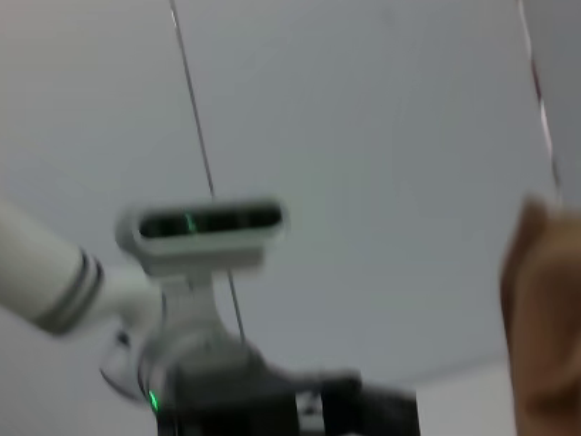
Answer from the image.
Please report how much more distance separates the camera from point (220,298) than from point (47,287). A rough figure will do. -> 397 mm
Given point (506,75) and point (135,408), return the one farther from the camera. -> Point (506,75)
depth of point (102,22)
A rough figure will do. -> 867 mm
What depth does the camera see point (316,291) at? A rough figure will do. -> 933 mm
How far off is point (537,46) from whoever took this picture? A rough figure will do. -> 997 mm
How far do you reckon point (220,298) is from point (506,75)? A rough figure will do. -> 421 mm
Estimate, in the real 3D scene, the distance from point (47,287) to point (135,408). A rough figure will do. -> 377 mm
